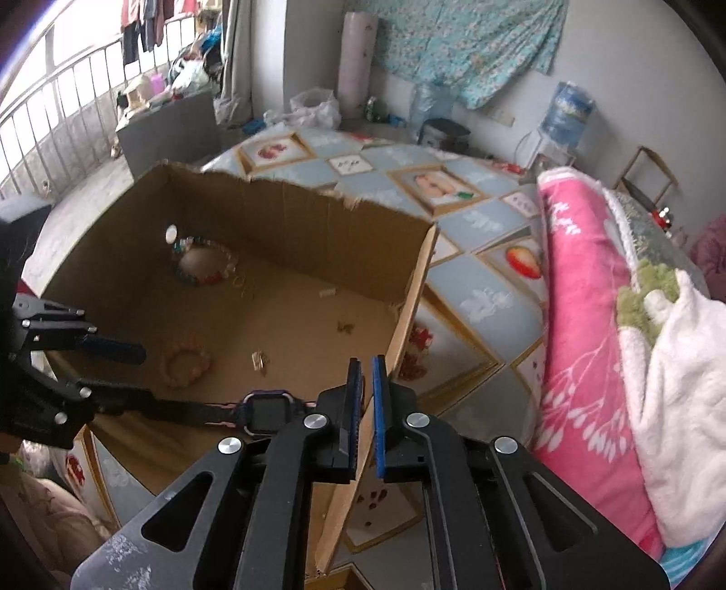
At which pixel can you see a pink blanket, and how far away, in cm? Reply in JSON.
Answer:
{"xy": [572, 291], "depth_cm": 29.9}

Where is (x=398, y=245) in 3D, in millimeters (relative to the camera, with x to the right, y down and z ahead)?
(21, -41, 212)

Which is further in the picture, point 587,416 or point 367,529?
point 587,416

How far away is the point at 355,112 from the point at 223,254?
1731mm

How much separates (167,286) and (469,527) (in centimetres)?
33.3

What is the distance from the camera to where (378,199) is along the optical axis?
377 millimetres

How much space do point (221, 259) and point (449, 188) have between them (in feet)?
1.15

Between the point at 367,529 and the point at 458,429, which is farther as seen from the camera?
the point at 458,429

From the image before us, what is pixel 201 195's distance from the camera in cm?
23.3

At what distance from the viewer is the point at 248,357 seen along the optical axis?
0.744 ft

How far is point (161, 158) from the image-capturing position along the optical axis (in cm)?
102.0

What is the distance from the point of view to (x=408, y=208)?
372mm

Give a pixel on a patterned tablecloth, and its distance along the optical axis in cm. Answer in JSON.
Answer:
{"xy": [481, 291], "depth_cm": 28.9}

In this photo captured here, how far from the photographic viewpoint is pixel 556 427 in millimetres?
205

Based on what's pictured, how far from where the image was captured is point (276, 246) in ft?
0.85

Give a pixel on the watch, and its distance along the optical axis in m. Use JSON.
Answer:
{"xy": [266, 411], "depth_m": 0.193}

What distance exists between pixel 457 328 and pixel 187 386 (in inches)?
10.23

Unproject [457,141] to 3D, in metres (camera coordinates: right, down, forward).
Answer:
(0.458, -0.827, 1.258)

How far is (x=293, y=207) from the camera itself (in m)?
0.21

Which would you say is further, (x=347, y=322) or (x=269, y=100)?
(x=269, y=100)
